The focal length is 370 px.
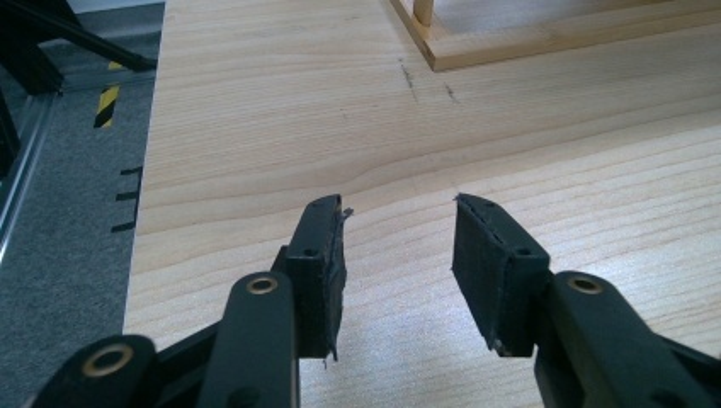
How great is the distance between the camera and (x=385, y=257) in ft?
0.520

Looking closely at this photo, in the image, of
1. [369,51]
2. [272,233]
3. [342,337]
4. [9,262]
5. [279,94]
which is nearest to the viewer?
[342,337]

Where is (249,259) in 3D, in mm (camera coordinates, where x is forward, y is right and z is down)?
(160, -48, 24)

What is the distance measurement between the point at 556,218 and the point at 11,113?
5.324 feet

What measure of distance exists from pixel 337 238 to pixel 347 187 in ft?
0.307

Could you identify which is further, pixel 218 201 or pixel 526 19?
pixel 526 19

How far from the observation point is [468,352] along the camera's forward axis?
13.6 centimetres

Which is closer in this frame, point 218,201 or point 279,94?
point 218,201

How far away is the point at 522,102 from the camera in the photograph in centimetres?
21.2

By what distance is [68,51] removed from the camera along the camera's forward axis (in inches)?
54.07

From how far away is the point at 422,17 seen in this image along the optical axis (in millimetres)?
242

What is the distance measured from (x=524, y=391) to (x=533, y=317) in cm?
7.0

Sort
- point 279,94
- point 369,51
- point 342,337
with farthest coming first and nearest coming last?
1. point 369,51
2. point 279,94
3. point 342,337

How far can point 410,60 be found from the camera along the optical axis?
0.776ft

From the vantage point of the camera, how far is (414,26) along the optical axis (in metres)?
0.244

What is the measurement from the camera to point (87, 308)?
821 millimetres

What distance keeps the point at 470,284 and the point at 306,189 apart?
0.105 metres

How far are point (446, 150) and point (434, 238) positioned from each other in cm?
5.4

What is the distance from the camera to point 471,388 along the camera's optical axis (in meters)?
0.129

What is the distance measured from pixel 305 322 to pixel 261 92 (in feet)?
0.586

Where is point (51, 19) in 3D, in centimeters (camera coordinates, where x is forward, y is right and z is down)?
(112.0, -94.3, -56.4)

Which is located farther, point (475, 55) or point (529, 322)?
point (475, 55)

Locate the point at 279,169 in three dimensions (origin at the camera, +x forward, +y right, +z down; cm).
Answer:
(18.8, -4.1, -1.8)
